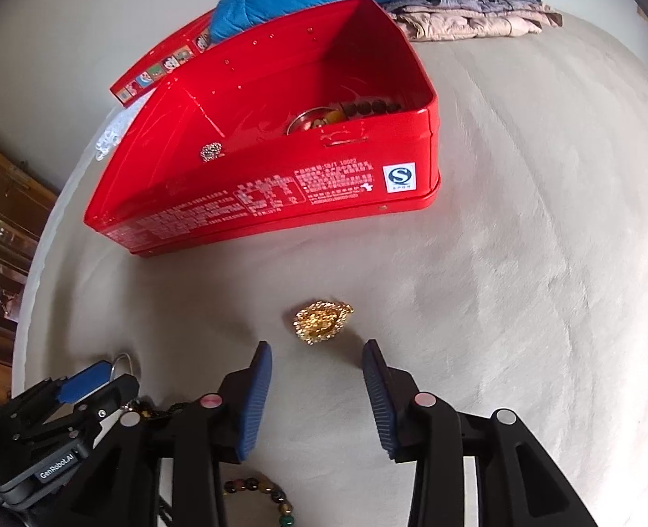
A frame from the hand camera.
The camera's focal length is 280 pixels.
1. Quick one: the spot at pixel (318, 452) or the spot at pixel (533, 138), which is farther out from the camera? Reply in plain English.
It's the spot at pixel (533, 138).
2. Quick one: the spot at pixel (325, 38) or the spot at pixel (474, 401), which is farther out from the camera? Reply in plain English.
It's the spot at pixel (325, 38).
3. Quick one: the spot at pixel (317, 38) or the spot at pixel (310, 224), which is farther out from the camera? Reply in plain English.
It's the spot at pixel (317, 38).
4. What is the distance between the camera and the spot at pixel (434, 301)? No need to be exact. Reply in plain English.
It's 0.13 m away.
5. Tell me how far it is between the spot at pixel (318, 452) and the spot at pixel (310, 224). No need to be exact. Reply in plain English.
Around 0.13 m, point to point.
